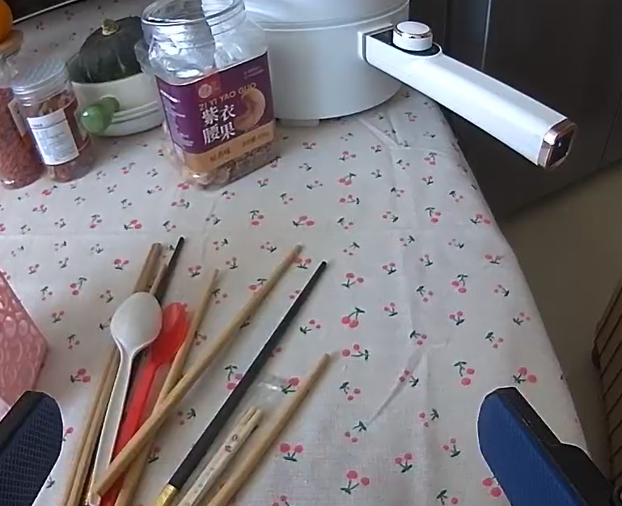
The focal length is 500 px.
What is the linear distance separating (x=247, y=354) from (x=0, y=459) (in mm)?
254

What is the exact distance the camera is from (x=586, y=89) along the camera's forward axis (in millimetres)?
673

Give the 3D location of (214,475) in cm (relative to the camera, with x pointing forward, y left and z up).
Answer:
(26.1, 5.3, -12.7)

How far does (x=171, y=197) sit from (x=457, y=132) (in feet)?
1.29

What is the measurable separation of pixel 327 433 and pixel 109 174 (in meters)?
0.34

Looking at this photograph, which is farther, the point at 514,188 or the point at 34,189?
the point at 514,188

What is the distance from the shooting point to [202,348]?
329 millimetres

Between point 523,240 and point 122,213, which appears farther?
point 523,240

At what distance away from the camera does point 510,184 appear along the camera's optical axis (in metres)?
0.76

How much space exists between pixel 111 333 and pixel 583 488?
0.33m

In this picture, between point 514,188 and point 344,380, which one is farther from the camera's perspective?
point 514,188

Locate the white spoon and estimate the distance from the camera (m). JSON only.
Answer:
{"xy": [130, 337], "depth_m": 0.314}

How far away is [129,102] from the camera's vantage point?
0.47 m

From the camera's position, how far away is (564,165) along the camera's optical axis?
0.80 m

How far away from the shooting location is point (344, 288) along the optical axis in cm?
36.2

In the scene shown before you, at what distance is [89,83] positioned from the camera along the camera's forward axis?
1.563 feet

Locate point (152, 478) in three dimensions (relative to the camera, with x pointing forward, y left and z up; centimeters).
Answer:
(26.3, 9.2, -13.4)

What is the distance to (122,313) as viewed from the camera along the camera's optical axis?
1.072 ft
